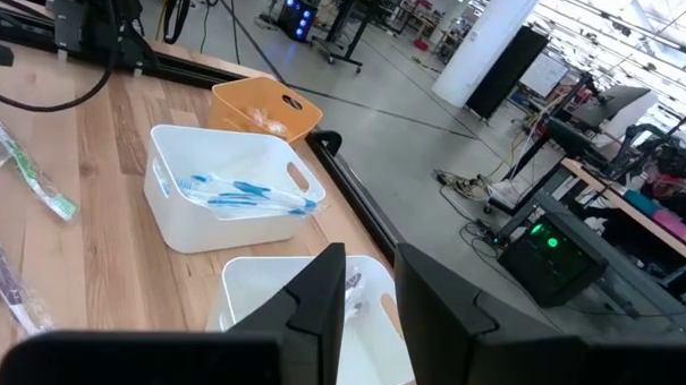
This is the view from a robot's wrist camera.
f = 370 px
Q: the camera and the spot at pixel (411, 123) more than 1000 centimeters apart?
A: nope
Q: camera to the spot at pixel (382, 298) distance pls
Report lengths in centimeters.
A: Its depth is about 42.9 centimeters.
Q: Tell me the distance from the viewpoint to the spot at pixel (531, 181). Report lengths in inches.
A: Maybe 146.1 inches.
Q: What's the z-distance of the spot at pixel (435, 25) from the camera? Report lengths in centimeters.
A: Looks like 593.9 centimeters.
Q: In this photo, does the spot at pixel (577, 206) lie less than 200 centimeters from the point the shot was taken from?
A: nope
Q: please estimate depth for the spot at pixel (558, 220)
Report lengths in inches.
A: Looks like 105.0 inches.
